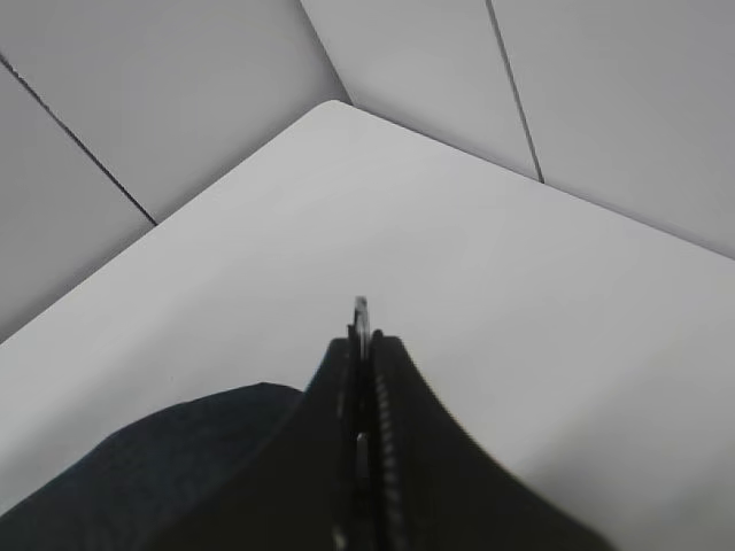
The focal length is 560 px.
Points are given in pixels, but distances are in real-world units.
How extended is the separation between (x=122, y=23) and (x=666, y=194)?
60.5 centimetres

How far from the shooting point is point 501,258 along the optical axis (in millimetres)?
438

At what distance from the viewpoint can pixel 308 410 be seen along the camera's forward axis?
0.09 metres

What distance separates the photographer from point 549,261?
41.5cm

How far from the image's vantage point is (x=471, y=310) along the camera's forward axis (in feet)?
1.37

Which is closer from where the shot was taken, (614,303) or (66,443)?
(614,303)

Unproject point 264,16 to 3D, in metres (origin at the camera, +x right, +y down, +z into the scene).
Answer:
(-0.135, -0.304, 0.724)

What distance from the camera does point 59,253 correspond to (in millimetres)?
754

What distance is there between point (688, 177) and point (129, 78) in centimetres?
62.1

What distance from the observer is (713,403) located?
0.29 metres

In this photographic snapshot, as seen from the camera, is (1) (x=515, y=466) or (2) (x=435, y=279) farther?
(2) (x=435, y=279)

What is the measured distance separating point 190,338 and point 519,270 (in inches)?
12.81

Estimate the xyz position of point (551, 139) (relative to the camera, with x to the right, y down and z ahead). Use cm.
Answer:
(14.0, -8.9, 43.7)

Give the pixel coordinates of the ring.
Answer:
(362,308)

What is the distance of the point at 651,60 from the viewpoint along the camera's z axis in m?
0.31

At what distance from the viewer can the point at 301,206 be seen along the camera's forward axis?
2.077ft

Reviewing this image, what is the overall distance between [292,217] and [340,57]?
227 mm

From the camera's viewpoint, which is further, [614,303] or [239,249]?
[239,249]
